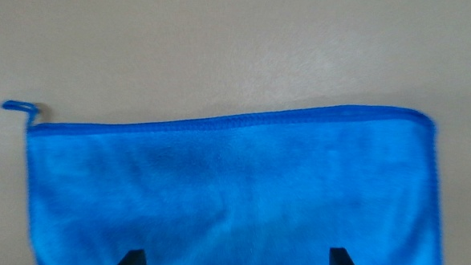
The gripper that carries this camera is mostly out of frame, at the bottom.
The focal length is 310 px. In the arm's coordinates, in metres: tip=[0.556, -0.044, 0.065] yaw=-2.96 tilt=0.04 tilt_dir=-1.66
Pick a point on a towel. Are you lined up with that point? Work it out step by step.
Towel: at (233, 209)
Spot straight below the gripper: (242, 217)
Offset right in the image ≈ -0.007 m
Offset up in the image ≈ 0.006 m
Image right, in the arm's axes = (cos(yaw), sin(yaw)) = (cos(-2.96), sin(-2.96)) = (-0.984, -0.181)
Image up, in the arm's axes = (-sin(yaw), cos(yaw)) = (0.181, -0.984)
Move = offset right × image right + offset up × image up = -0.007 × (-0.984, -0.181) + 0.006 × (0.181, -0.984) = (0.008, -0.005) m
New position = tip + move = (0.556, -0.044) + (0.008, -0.005) = (0.564, -0.049) m
Length of the move = √(0.008² + (-0.005)²) = 0.009 m
Lined up (within 0.02 m)? 0.009 < 0.02, so yes
